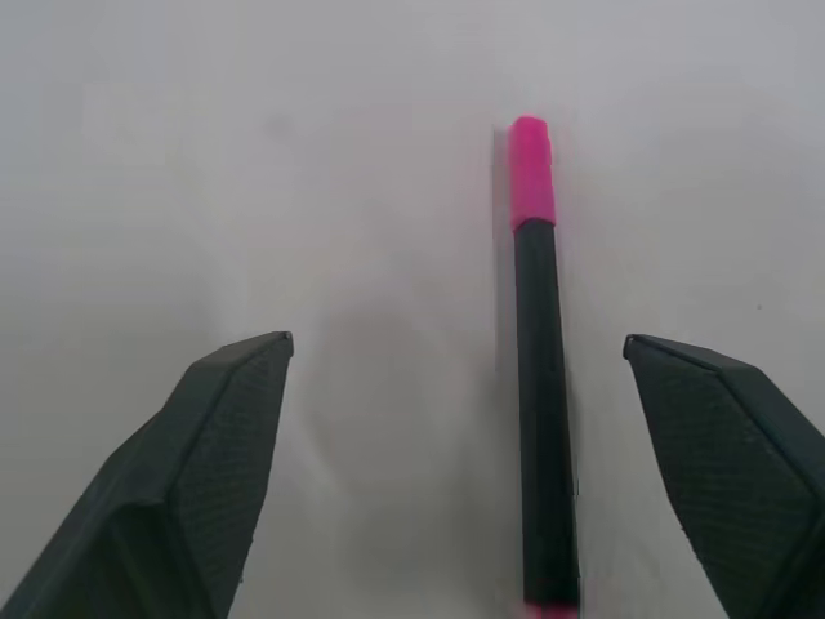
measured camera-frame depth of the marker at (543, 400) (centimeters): 11.3
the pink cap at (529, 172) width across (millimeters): 11
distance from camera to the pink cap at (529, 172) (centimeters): 13.4
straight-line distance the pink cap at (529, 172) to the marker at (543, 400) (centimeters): 6.0
